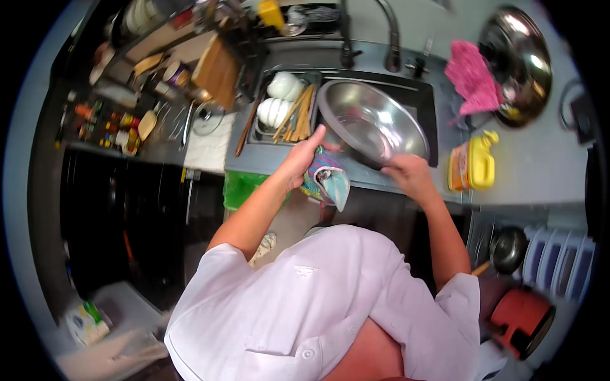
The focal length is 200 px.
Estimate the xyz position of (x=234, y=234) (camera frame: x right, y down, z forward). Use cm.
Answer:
(-13.6, 8.3, 36.9)

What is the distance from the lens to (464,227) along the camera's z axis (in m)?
0.536

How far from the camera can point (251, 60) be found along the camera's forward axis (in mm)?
644

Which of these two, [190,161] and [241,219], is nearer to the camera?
[241,219]

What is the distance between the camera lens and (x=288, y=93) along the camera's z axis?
690mm

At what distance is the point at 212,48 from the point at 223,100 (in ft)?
0.667

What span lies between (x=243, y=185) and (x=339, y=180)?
57.1 cm

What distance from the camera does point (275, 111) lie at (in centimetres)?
65.3

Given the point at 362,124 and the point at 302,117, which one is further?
the point at 302,117

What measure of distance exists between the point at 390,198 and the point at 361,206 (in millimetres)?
240

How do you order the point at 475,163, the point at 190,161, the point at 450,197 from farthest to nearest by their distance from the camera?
the point at 190,161, the point at 450,197, the point at 475,163

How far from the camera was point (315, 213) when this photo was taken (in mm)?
1466

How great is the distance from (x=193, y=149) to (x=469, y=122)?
3.719ft

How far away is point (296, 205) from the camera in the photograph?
59.31 inches

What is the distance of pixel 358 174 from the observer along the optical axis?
2.029ft

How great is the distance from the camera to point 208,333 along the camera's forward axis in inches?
5.81

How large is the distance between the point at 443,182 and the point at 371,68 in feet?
1.704

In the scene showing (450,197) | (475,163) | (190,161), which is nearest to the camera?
(475,163)

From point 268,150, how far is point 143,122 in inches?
33.93

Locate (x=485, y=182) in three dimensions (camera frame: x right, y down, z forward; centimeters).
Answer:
(49.5, -2.7, 35.0)

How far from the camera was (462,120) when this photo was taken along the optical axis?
0.432 m

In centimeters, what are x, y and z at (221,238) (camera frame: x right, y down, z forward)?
(-16.6, 9.4, 37.3)
